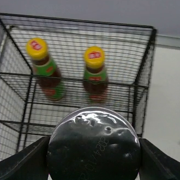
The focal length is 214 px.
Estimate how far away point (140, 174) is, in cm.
13.8
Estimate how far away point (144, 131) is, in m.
0.52
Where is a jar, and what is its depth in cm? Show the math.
Position in the image: (93, 149)
Endpoints: (47, 154), (140, 154)
Size in pixels = 140 - 47 = 93 px
Physical size: about 5.5 cm
Distance = focal length * physical size / size in pixels = 214 * 5.5 / 93 = 12.7 cm
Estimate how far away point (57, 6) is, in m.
0.55
